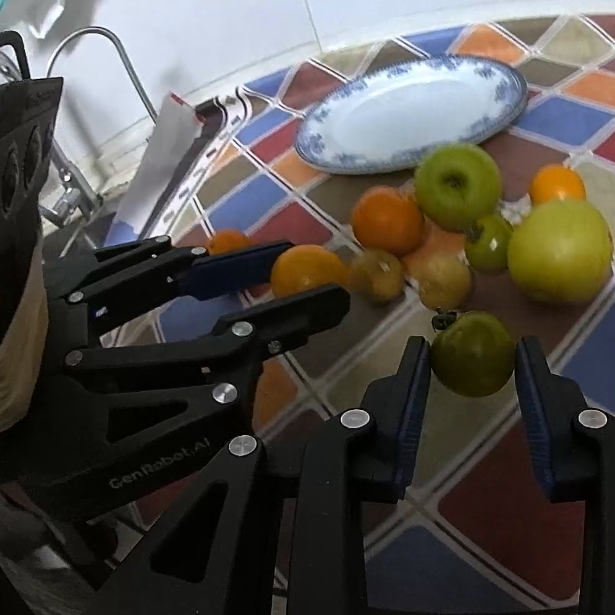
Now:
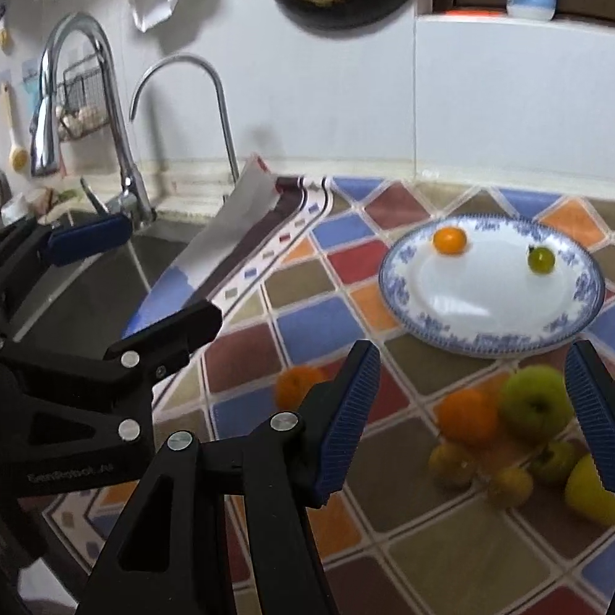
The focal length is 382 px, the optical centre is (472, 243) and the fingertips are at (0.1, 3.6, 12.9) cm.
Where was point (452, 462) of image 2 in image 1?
[370, 268]
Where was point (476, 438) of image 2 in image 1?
[397, 239]
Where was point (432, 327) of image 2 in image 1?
[348, 160]
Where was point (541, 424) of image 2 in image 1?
[463, 202]
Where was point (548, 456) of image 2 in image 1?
[479, 232]
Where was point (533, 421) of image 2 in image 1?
[453, 199]
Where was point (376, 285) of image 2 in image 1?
[294, 149]
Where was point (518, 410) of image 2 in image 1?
[433, 191]
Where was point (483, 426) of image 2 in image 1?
[401, 224]
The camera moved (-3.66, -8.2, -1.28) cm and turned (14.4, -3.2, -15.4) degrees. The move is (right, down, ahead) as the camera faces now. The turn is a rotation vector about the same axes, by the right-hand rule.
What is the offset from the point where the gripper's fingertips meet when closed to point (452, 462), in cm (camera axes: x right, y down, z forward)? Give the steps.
Match in image 1: (370, 268)
Lens distortion: too large to triangulate
Depth by eye ≈ 19.6 cm
Right of the camera ≈ -1.1 cm
Down from the camera ≈ 12.7 cm
From the fingertips = (right, down, depth) - fingertips = (-1.1, 12.7, 19.6) - (0.1, 3.6, 12.9) = (-1.2, 9.1, 6.7) cm
Would closing now pinch that exact spot? no
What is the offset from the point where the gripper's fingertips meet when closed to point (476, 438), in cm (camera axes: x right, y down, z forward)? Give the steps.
Match in image 1: (397, 239)
Lens distortion: too large to triangulate
Depth by eye ≈ 21.0 cm
Right of the camera ≈ 0.3 cm
Down from the camera ≈ 11.8 cm
From the fingertips = (right, down, depth) - fingertips = (0.3, 11.8, 21.0) - (0.1, 3.6, 12.9) = (0.2, 8.2, 8.1) cm
Would closing now pinch that exact spot? no
